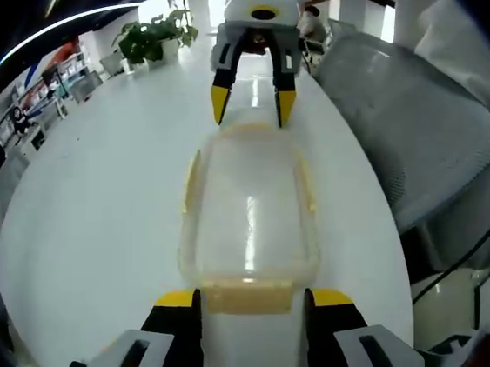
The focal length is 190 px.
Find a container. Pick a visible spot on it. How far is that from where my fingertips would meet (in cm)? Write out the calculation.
Where the fingertips would meet: pixel (249, 275), depth ≈ 12.4 cm
Container: pixel (250, 249), depth ≈ 14.4 cm
Forward = object depth - fingertip depth = 14.4 - 12.4 = 2.0 cm
Right of the fingertips ≈ 0.0 cm
Down from the fingertips ≈ -1.5 cm
Straight-line distance = √(forward² + right² + down²) = √(2.0² + 0.0² + (-1.5)²) = 2.5 cm
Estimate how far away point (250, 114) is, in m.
0.253
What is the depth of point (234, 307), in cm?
11.7
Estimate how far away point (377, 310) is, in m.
0.109
